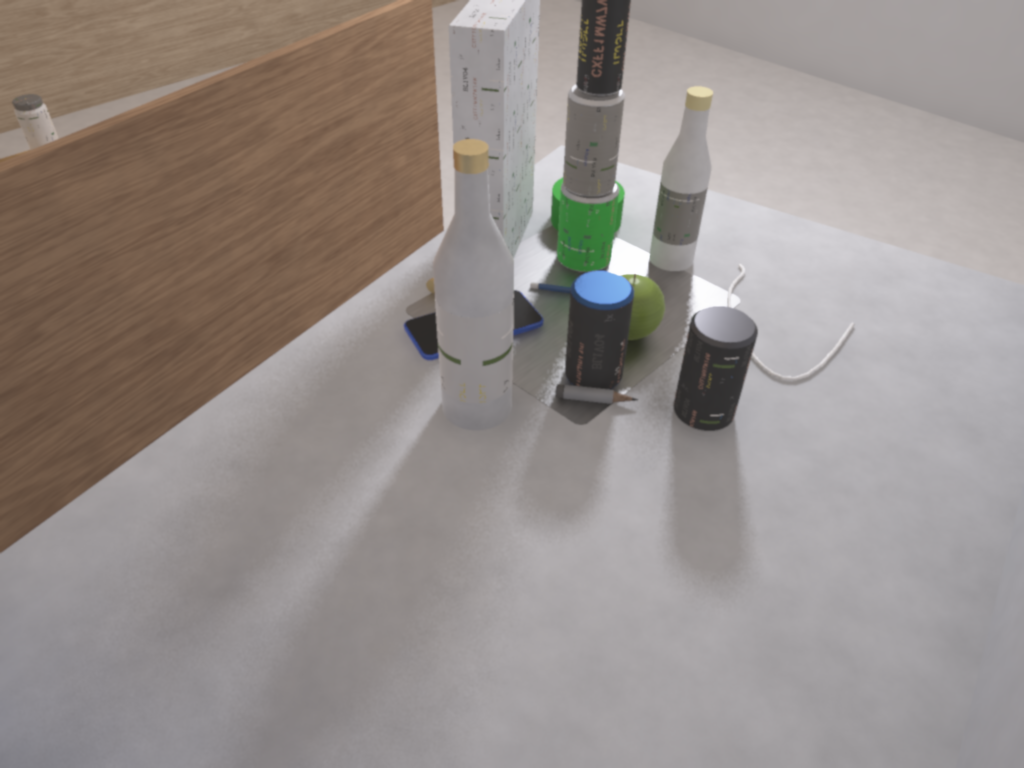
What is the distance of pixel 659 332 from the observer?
966 millimetres

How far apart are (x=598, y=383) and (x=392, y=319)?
27.6 centimetres

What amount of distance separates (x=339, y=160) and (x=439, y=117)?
1.87 m

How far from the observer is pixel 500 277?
0.72 metres

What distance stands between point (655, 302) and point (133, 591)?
1.985 feet

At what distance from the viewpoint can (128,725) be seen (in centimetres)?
60.7

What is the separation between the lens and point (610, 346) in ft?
2.75

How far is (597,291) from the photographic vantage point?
0.82 meters

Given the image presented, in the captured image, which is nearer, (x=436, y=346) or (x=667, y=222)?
(x=436, y=346)

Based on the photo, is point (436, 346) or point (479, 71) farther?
point (436, 346)

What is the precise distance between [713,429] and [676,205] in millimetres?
316

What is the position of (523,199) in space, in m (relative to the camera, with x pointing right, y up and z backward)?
(0.016, 0.250, -1.080)

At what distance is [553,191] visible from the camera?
1.12 m

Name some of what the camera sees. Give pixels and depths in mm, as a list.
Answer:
- marker (590, 394): 865 mm

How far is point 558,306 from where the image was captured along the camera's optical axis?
3.288ft

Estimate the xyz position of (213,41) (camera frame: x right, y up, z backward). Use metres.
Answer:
(-1.233, 1.415, -3.287)

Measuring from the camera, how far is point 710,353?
0.77 meters

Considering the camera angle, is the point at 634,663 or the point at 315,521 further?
the point at 315,521
